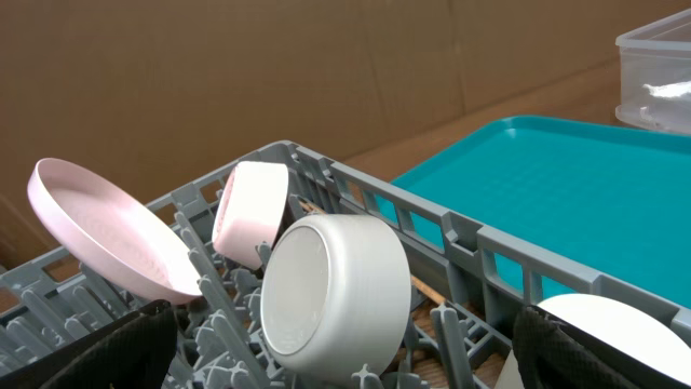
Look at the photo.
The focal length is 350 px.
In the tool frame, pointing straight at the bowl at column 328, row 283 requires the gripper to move down.
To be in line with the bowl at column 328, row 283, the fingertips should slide 9 mm left.
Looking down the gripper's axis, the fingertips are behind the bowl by 83 mm.
